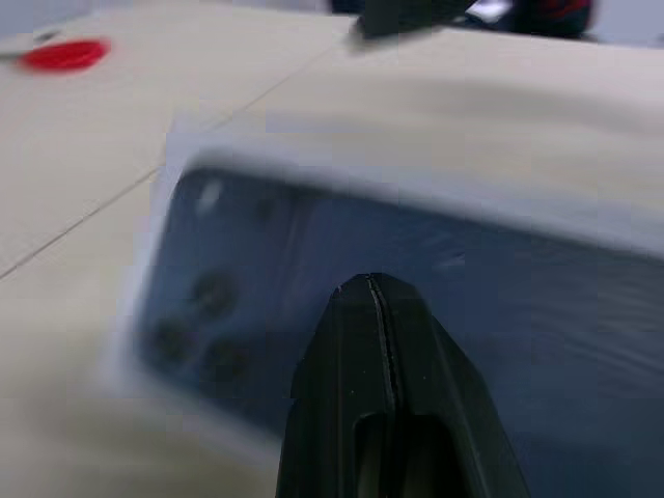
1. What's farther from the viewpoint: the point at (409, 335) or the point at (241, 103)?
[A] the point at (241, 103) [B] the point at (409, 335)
A
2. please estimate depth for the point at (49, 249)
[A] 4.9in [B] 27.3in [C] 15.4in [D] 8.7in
D
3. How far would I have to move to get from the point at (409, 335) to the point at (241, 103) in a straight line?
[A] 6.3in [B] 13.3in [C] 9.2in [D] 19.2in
B
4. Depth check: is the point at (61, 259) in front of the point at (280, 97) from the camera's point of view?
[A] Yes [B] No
A
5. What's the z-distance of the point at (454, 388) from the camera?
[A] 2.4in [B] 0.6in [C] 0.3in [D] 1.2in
A
